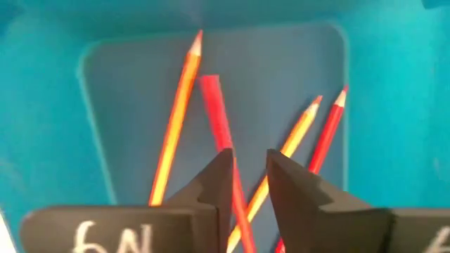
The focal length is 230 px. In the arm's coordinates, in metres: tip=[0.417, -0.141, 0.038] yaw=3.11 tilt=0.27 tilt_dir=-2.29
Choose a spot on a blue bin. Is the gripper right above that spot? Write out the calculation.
Blue bin: at (42, 105)
Going straight down, the gripper lands at: (228, 144)
Offset right in the image ≈ -0.088 m
Offset up in the image ≈ 0.029 m
Image right, in the arm's axes = (cos(yaw), sin(yaw)) = (cos(3.11), sin(3.11)) = (-1.000, 0.032)
Image up, in the arm's axes = (-sin(yaw), cos(yaw)) = (-0.032, -1.000)
Move = offset right * image right + offset up * image up = -0.088 * (-1.000, 0.032) + 0.029 * (-0.032, -1.000) = (0.087, -0.032) m
Target = tip + move = (0.417, -0.141) + (0.087, -0.032) = (0.504, -0.173) m
Distance to move = sqrt(0.087^2 + (-0.032)^2) = 0.093 m
Lined up (within 0.02 m)? 0.093 >= 0.02, so no
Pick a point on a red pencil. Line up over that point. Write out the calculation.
Red pencil: at (214, 105)
Going straight down, the gripper lands at: (228, 144)
Offset right in the image ≈ -0.010 m
Offset up in the image ≈ 0.026 m
Image right, in the arm's axes = (cos(yaw), sin(yaw)) = (cos(3.11), sin(3.11)) = (-1.000, 0.032)
Image up, in the arm's axes = (-sin(yaw), cos(yaw)) = (-0.032, -1.000)
Move = offset right * image right + offset up * image up = -0.010 * (-1.000, 0.032) + 0.026 * (-0.032, -1.000) = (0.009, -0.026) m
Target = tip + move = (0.417, -0.141) + (0.009, -0.026) = (0.426, -0.167) m
Distance to move = sqrt(0.009^2 + (-0.026)^2) = 0.028 m
Lined up already (within 0.02 m)? 0.028 >= 0.02, so no
